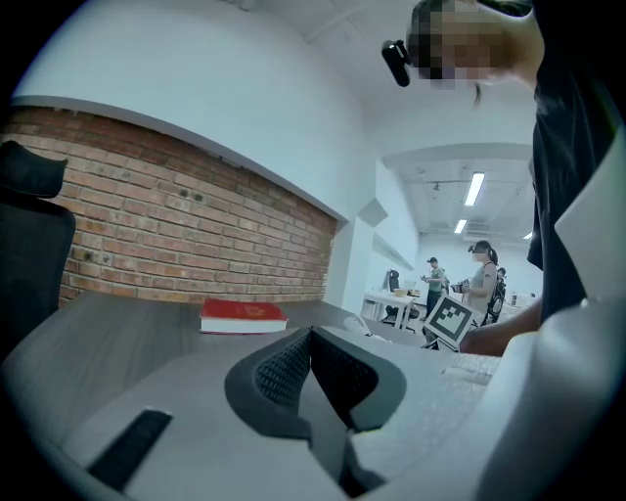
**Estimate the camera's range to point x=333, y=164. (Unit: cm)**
~106.1 centimeters

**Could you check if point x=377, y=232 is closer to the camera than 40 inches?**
no

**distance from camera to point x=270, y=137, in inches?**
~26.5 inches

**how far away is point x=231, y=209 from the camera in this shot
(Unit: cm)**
~71.1 centimeters

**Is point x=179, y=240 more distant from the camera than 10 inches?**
yes

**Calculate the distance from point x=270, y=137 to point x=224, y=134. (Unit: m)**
~0.253 meters

